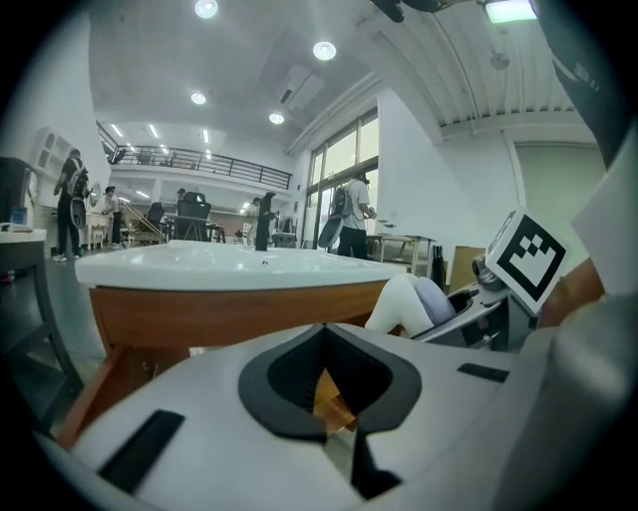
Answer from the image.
What's the camera depth reading for the surface at (288, 196) (metres)? Digits only. 6.31
What's the camera depth reading for the surface at (390, 143) (metres)? Digits only. 2.49
What's the camera depth reading for the surface at (407, 295) (metres)? Digits only. 0.15
What's the camera depth reading for the surface at (419, 143) (metres)? Digits only. 2.02
What's the camera depth reading for the surface at (437, 199) (metres)? Digits only. 1.89
What's the camera depth reading for the surface at (228, 163) (metres)? Digits only. 4.79
